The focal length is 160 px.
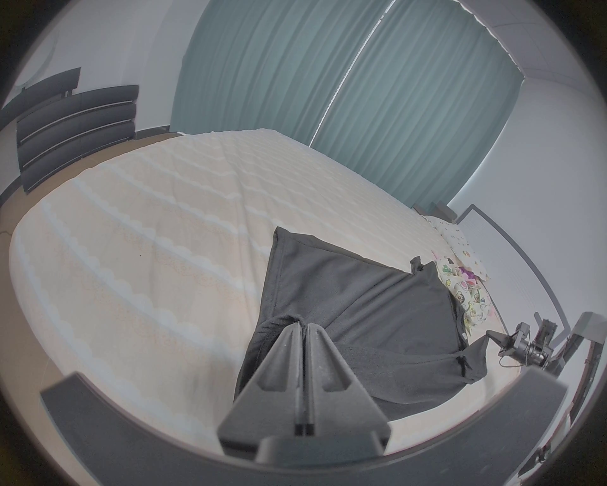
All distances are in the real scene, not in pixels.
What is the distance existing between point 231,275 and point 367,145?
5.356 ft

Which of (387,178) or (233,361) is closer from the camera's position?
(233,361)

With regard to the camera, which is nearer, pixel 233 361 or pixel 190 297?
pixel 233 361

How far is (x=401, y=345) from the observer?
0.213 m

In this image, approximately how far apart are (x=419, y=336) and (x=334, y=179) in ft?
2.107

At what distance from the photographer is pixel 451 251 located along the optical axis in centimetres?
92.3

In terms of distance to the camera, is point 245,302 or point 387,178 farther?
point 387,178

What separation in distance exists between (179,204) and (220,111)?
1709 millimetres

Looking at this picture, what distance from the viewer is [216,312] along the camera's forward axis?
0.148 metres

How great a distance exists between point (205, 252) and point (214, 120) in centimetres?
184.3

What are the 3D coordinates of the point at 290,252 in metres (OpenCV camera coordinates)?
(-0.018, 0.015, 0.248)

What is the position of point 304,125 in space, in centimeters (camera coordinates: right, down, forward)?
(1.7, -106.1, 128.4)

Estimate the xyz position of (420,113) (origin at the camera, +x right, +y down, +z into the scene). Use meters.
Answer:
(1.065, -1.162, 1.024)

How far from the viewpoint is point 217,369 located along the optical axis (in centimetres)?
11.2

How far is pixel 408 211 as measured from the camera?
1116 mm

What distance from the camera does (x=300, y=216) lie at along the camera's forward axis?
0.347 m

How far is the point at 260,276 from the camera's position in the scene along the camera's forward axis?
0.204 m

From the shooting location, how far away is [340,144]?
1362mm

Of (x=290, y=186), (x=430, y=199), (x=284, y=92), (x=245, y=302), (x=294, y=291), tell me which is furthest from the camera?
(x=430, y=199)

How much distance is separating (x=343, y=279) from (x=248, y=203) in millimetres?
220

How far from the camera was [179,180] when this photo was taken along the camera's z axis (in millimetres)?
262

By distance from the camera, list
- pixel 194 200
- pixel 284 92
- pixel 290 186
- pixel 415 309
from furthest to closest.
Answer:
pixel 284 92 > pixel 290 186 > pixel 415 309 > pixel 194 200

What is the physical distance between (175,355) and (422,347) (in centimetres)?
36.3
